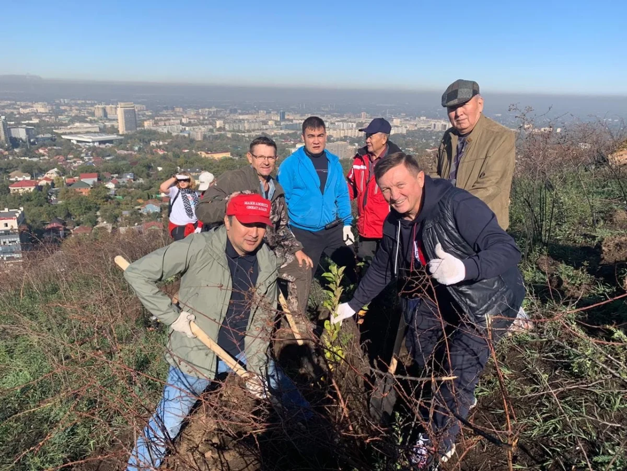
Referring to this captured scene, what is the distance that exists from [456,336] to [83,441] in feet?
9.36

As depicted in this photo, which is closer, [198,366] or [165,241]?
[198,366]

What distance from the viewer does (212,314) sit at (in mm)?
2682

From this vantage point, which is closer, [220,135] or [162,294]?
[162,294]

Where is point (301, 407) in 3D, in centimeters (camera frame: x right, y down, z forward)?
(-7, 96, 211)

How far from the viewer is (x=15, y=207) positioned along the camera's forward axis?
812 inches

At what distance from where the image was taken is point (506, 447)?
148cm

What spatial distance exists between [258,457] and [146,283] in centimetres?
132

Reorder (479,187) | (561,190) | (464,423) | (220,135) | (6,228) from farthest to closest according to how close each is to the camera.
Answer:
(220,135) > (6,228) > (561,190) > (479,187) > (464,423)

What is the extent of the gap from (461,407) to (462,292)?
2.16 feet

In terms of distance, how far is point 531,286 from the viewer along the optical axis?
404 cm

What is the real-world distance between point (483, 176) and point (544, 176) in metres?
3.67

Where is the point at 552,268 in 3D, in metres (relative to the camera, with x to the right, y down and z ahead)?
(2.68, 0.37, 4.23)

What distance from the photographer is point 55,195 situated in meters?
23.2

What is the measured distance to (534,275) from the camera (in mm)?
4219

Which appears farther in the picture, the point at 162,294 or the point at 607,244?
the point at 607,244

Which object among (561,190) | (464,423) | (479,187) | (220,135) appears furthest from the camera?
(220,135)

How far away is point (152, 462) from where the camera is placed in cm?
209

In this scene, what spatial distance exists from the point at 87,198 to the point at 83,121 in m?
67.4

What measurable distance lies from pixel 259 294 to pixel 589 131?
336 inches

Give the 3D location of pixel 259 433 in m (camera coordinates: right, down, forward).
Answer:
(-0.34, 1.24, 2.38)

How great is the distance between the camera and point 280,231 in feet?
11.8

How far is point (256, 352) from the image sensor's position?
2.67 m
